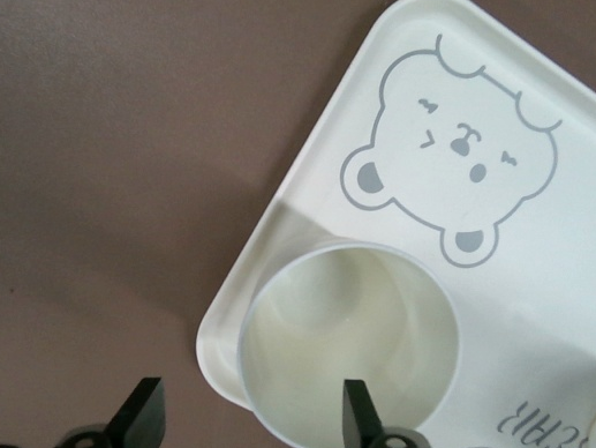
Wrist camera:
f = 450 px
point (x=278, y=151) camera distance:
22.1 centimetres.
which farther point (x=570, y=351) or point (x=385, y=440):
Point (x=570, y=351).
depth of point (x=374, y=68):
21.7 centimetres.
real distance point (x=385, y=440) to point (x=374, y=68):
16.7 centimetres.
